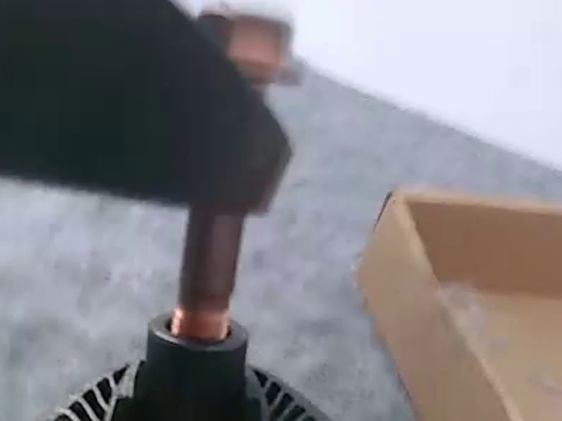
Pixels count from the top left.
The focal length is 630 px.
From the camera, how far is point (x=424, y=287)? 0.191 metres
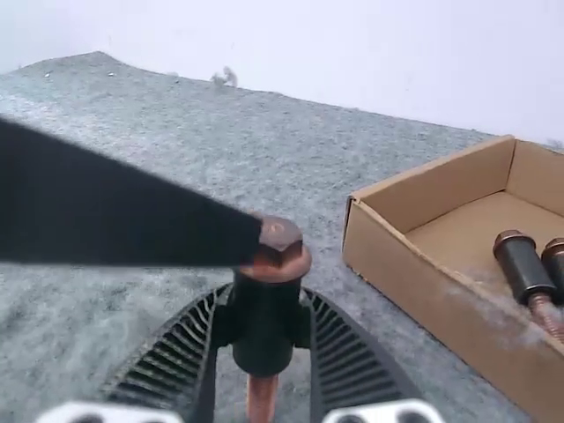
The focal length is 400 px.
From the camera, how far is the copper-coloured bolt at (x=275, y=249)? 0.101 metres
